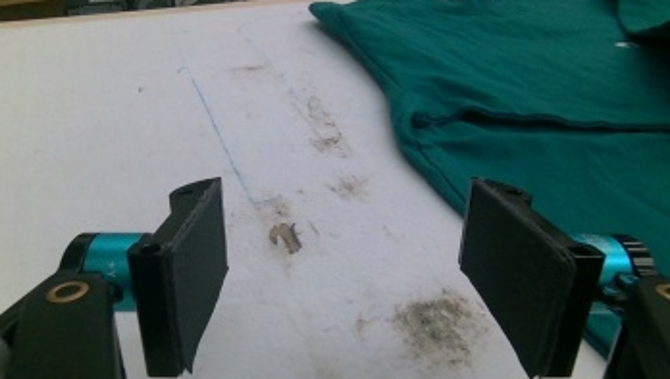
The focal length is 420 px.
The distance between the camera and the spot at (151, 4) comes out to fifty-five inches.
Straight-line distance, the spot at (218, 81) to the spot at (476, 326): eight inches.
Behind the spot at (176, 370), at a greater camera distance, sits the spot at (476, 326), by three inches.
The estimated depth of the spot at (218, 81) from the camera is ten inches.
From the viewpoint of this photo, the spot at (297, 378) is five inches away.
In this image, the depth of the spot at (51, 145) is roughly eight inches.
The range from the camera to the spot at (312, 216) is seven inches.
